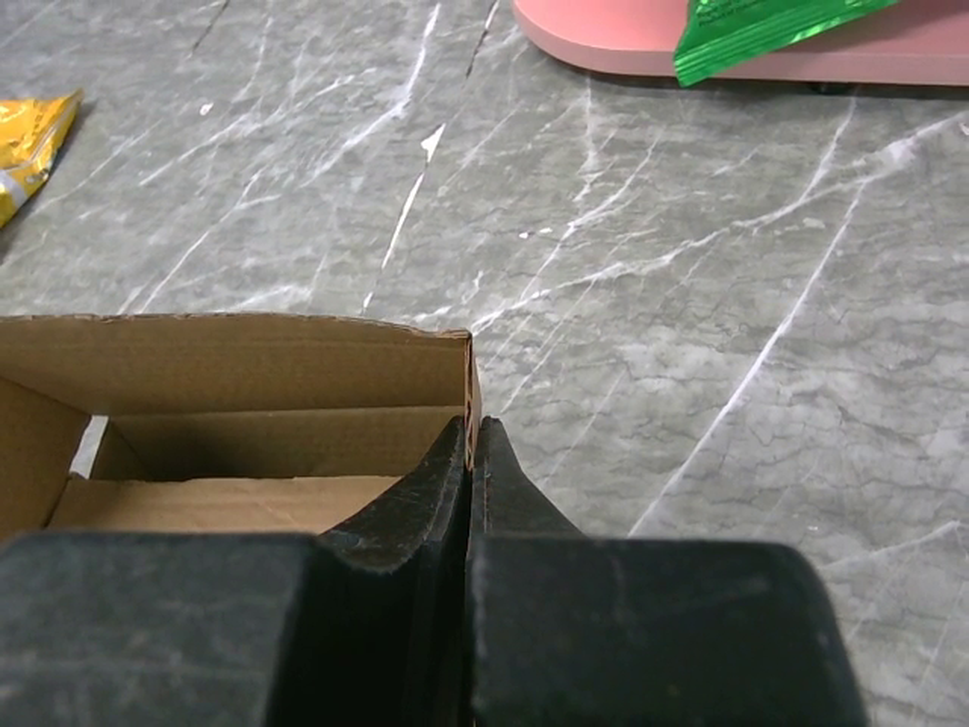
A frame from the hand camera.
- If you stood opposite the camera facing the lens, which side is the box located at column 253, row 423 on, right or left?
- Right.
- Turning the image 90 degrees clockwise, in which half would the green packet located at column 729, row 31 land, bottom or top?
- Bottom.
